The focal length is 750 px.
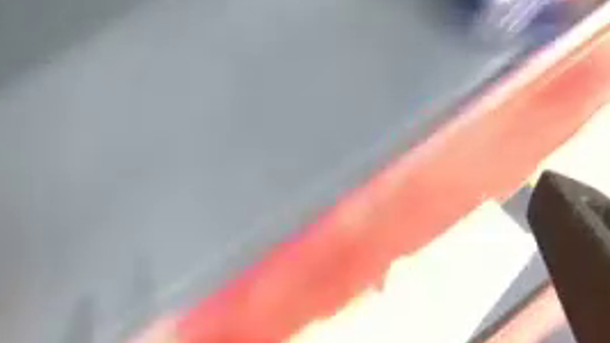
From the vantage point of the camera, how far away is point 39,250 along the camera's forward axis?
0.883 feet

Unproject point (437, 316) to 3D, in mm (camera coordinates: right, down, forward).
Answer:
(114, 128, 665)

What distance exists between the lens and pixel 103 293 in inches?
10.09

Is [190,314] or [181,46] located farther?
[181,46]

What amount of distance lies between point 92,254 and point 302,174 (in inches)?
3.28

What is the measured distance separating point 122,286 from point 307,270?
0.07 metres

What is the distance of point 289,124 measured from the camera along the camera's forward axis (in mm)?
292

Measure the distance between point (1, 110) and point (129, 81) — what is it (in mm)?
59

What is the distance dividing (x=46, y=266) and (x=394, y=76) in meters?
0.15

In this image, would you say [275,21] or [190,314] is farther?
[275,21]

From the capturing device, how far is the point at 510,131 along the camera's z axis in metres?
0.29

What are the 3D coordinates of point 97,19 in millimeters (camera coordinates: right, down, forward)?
(-97, -71, 341)

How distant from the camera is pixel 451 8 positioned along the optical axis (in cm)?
31.8

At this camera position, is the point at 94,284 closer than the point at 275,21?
Yes

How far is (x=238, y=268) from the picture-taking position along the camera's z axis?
25.7cm

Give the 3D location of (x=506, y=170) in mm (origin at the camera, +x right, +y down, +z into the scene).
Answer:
(77, 0, 305)

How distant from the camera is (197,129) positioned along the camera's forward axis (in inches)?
11.67

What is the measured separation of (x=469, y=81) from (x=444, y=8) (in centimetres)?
4.1

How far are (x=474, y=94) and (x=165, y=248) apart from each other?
5.02 inches

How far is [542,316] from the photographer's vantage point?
27.16 inches

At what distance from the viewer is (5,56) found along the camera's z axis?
333 millimetres
